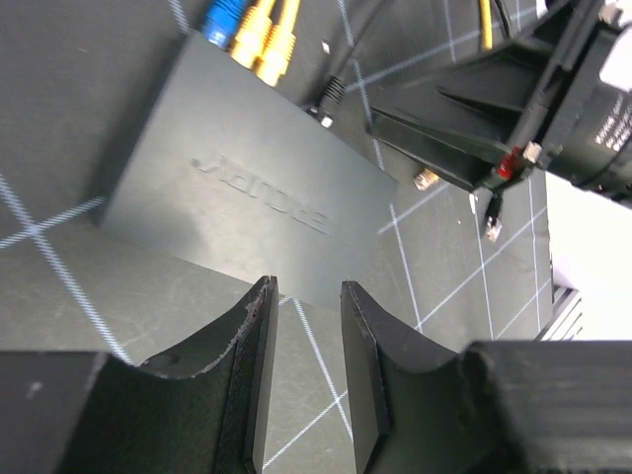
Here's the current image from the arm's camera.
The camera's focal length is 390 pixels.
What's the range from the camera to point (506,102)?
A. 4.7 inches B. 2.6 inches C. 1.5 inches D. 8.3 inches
D.
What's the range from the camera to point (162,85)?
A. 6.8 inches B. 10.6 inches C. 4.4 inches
A.
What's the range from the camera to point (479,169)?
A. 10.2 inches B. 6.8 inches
A.
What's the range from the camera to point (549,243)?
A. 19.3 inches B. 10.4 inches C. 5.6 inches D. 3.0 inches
A.
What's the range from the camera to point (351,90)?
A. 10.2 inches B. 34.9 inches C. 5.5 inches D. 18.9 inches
A.
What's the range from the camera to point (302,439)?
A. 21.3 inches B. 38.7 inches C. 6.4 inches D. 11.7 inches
D.
